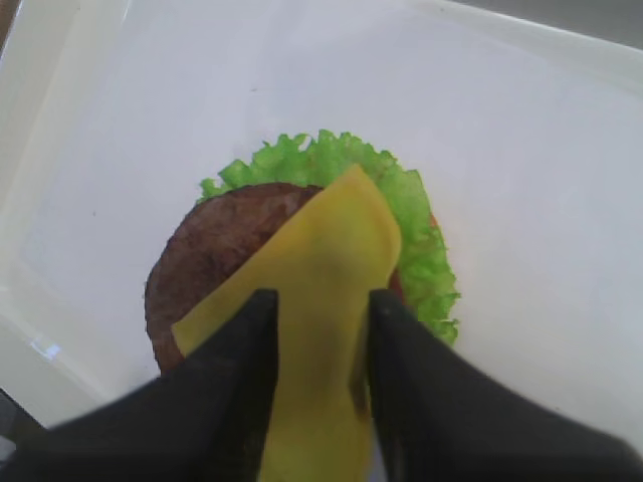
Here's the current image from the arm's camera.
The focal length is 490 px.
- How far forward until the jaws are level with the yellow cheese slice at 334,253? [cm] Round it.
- About 3cm.
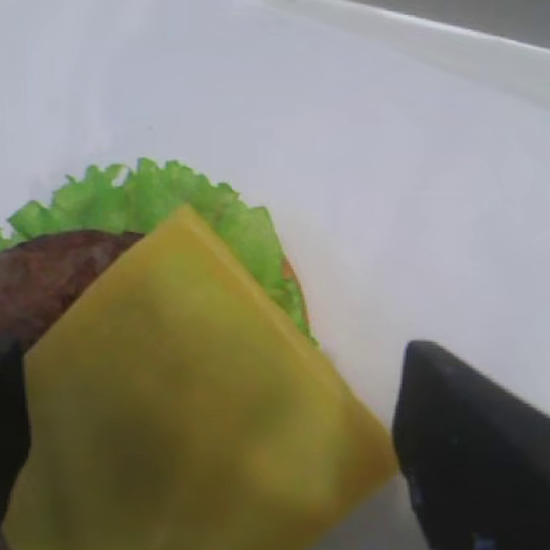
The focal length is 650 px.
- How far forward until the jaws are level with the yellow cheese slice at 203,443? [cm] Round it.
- About 3cm.
